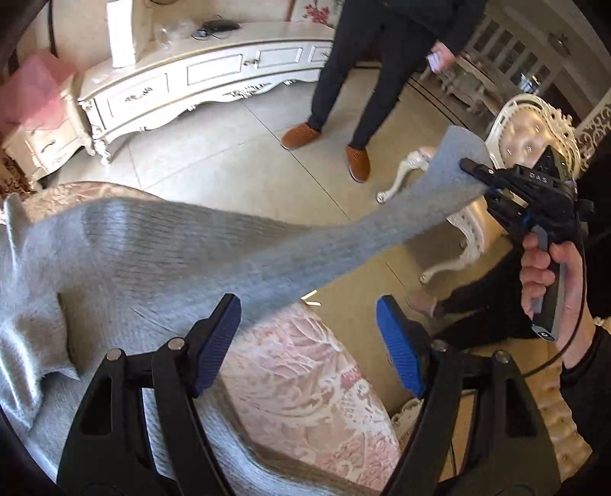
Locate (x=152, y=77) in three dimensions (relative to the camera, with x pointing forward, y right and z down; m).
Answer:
(0.745, -0.762, -0.788)

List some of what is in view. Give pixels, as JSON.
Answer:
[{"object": "grey sweater", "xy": [160, 244]}]

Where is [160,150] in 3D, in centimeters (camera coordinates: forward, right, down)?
(104.4, -81.6, -48.6)

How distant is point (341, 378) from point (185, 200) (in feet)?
3.43

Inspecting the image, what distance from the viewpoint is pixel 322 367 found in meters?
0.20

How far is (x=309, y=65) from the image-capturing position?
1.41 metres

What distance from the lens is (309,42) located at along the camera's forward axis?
1.19m

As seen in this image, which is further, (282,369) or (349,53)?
(349,53)

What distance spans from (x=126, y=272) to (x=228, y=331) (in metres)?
0.16

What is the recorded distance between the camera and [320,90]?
1.04 metres

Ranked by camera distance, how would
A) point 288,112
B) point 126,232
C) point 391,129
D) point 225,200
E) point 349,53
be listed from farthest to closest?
1. point 391,129
2. point 288,112
3. point 225,200
4. point 349,53
5. point 126,232

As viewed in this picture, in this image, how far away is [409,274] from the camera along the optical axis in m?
1.18

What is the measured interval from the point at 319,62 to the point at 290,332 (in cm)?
191.0

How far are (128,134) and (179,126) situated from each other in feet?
1.17

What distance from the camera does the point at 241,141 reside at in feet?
3.99

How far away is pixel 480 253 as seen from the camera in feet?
2.63

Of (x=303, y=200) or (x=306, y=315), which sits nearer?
(x=306, y=315)

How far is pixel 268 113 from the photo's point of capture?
1367mm
